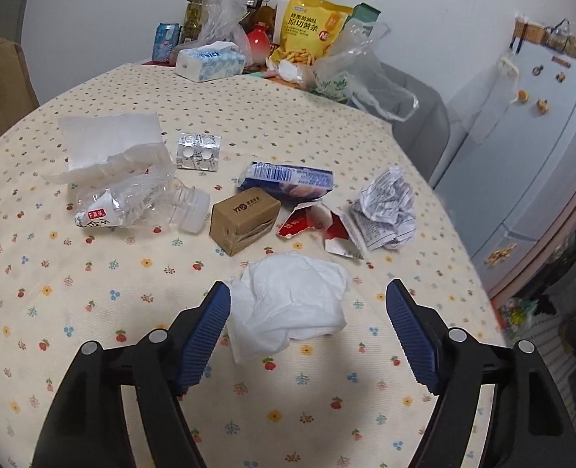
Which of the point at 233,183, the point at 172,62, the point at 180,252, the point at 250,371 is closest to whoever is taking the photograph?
the point at 250,371

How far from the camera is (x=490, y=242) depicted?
2.934 feet

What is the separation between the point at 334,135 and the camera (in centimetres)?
41.2

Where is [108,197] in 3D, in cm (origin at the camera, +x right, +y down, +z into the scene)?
(-11.4, -2.1, 13.6)

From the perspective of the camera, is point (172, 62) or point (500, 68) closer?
point (172, 62)

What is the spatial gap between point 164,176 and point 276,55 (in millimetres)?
719

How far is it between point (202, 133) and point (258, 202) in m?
0.172

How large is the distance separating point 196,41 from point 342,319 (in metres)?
0.694

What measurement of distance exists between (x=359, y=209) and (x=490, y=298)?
1544 mm

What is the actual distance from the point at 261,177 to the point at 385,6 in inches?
41.26

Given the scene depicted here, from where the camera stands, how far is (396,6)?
0.667 meters

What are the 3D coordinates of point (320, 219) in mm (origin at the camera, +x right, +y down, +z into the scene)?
(28, -12, 223)

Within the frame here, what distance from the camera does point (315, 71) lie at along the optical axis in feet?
1.465

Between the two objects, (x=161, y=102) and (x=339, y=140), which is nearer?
(x=161, y=102)

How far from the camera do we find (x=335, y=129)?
17.19 inches

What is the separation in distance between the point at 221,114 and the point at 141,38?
90.0 cm

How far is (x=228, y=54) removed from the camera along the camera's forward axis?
0.451 m

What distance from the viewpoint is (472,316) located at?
203mm

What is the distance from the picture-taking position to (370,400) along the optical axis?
0.437ft

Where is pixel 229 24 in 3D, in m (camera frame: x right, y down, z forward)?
(-0.162, -0.528, 0.492)

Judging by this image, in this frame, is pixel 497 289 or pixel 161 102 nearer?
pixel 161 102

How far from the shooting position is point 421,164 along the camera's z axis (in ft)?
3.179

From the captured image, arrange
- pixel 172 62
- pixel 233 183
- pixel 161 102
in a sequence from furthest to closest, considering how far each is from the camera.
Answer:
pixel 172 62 > pixel 161 102 > pixel 233 183
